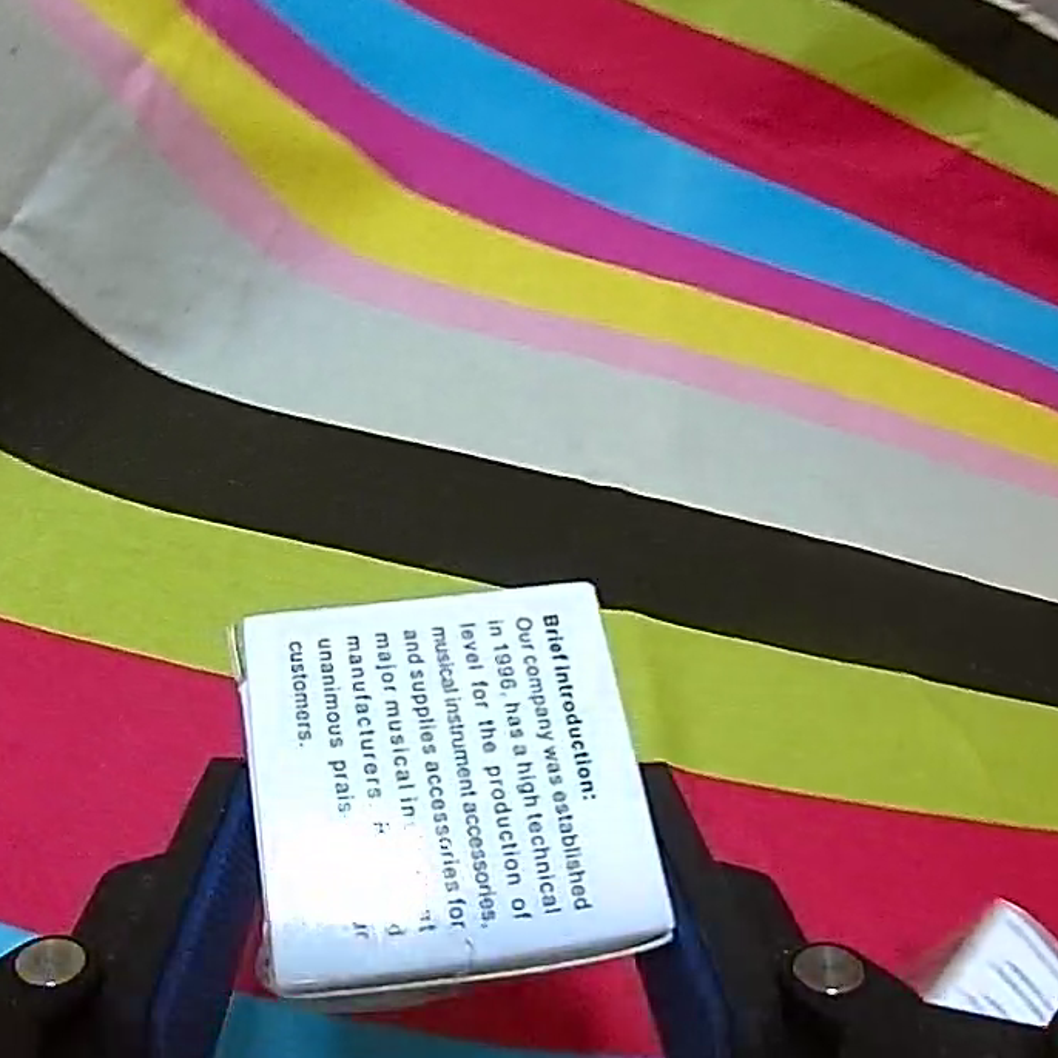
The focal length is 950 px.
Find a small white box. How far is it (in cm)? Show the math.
Location: (446, 771)
Edges: (255, 814), (639, 776)
Span in pixels = √((639 - 255)² + (814 - 776)²) = 386 px
Real span ≈ 3.6 cm
Depth = focal length × real span / span in pixels = 950 × 3.6 / 386 = 8.9 cm
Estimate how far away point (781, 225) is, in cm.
39.4
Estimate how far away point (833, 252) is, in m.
0.39
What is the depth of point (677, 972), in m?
0.08
